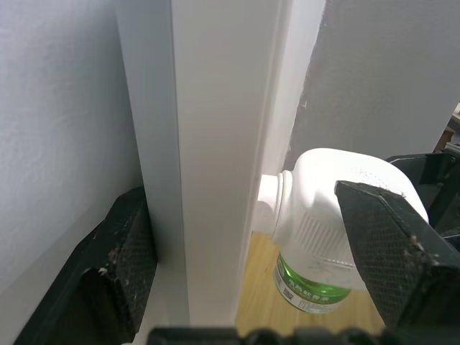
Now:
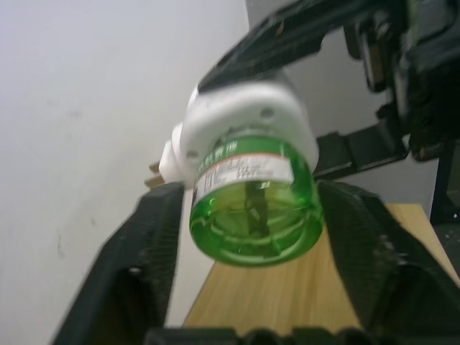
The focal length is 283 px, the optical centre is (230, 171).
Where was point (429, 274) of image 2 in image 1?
on the gripper
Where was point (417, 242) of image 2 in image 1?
on the gripper
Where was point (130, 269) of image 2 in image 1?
on the gripper
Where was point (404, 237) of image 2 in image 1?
on the gripper
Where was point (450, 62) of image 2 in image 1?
out of view
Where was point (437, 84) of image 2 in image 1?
out of view
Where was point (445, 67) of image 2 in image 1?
out of view
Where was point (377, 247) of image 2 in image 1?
on the gripper
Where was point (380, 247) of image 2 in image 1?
on the gripper
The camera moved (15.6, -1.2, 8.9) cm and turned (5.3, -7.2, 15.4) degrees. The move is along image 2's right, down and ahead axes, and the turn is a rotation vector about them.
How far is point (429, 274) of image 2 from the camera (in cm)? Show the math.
Same point in image 1: it moves with the camera, so can't triangulate
Depth ≈ 6.0 cm
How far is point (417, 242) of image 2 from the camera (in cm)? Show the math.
Same point in image 1: it moves with the camera, so can't triangulate
Depth ≈ 6.7 cm
